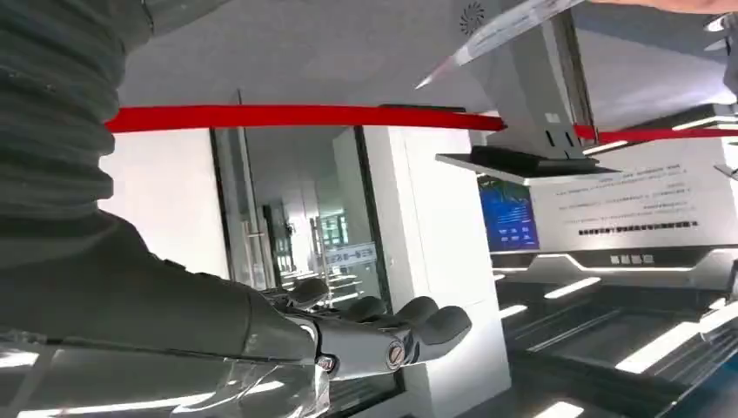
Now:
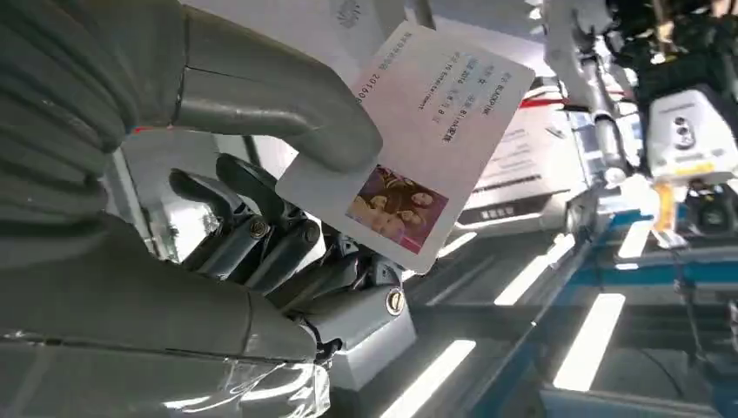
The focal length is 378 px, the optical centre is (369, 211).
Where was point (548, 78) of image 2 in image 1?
[724, 106]
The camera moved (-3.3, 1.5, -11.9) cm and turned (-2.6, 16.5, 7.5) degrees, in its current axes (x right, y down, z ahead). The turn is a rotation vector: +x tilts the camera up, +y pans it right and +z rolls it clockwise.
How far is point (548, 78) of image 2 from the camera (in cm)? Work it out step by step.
Match in image 1: (724, 106)
Lens distortion: small
With the camera's turn undone = (724, 106) rotated by (2.6, -16.5, -7.5) degrees = (549, 77)
Parallax in x = 549 − 548 = 1 px, too small to triangulate
Estimated depth ≈ 669.3 cm
